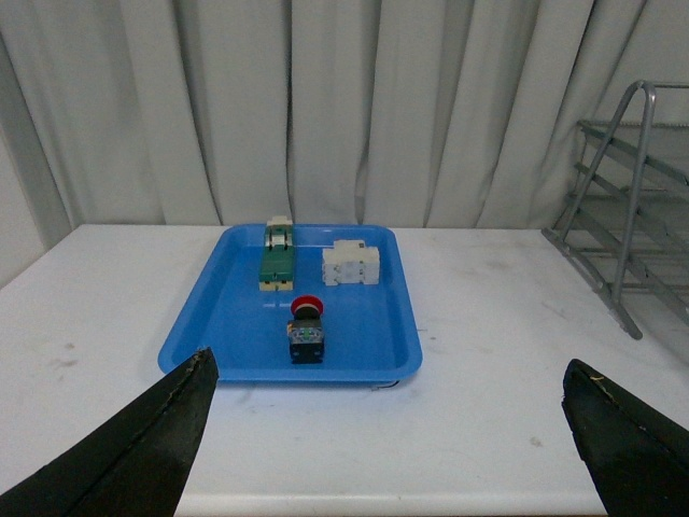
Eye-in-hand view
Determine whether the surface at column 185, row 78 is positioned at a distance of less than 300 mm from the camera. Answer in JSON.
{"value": false}
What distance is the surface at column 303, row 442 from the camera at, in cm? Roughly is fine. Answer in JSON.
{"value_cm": 38}
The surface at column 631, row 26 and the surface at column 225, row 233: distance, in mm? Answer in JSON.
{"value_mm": 629}
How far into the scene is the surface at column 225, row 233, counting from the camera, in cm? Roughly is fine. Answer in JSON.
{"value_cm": 66}
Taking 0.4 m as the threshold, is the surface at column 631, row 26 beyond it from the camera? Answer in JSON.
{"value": true}
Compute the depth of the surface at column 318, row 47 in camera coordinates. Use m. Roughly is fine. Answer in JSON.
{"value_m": 0.58}
